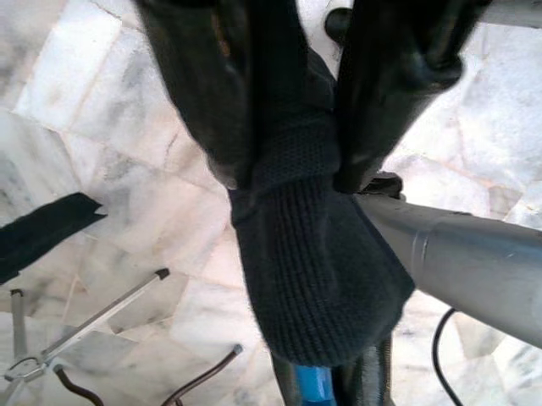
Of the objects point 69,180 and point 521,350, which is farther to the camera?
point 521,350

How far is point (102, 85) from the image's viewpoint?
770mm

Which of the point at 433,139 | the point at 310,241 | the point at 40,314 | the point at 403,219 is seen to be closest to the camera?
the point at 310,241

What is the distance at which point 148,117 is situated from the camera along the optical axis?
80.1 cm

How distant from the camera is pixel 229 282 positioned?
1.02m

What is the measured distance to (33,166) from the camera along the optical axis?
0.84 meters

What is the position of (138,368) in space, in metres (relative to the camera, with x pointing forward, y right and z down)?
(1.134, -0.453, 0.545)

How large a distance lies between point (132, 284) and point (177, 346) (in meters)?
0.27

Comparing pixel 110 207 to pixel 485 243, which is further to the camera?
pixel 110 207

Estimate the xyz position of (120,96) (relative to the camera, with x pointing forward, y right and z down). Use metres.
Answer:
(0.781, -0.352, -0.259)

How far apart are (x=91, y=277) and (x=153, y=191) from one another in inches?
13.50

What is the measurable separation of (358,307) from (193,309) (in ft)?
3.46

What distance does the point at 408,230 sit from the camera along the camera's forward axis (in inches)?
13.44

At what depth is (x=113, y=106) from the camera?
2.587 feet

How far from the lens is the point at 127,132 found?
0.81m

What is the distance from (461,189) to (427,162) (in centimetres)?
12.9

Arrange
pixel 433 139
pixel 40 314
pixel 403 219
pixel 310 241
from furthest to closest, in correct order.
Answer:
pixel 40 314, pixel 433 139, pixel 403 219, pixel 310 241

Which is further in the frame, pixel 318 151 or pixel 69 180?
pixel 69 180

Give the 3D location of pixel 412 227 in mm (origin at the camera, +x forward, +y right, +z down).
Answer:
(341, 142, 20)

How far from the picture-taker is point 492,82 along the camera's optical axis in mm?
798

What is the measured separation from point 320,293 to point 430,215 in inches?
12.42

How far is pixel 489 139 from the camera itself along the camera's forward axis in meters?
0.85
